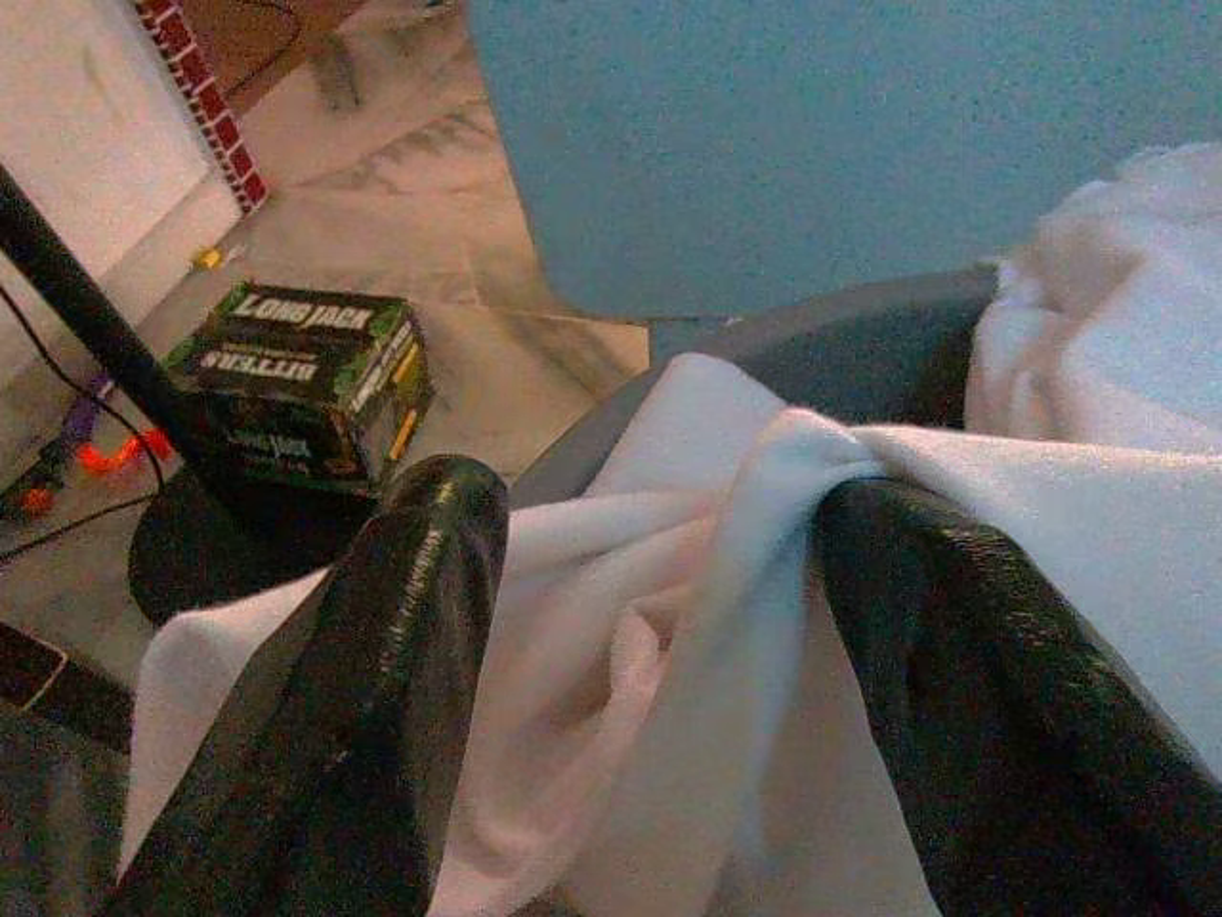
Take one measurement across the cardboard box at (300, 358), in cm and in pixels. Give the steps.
Real size ~ 24.0 cm
Opposite edges: (288, 482), (307, 290)
Apparent size = sqrt((307 - 288)**2 + (482 - 290)**2) = 193 px
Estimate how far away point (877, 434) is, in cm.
9.4
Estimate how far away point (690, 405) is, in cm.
16.5
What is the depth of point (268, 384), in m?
0.849
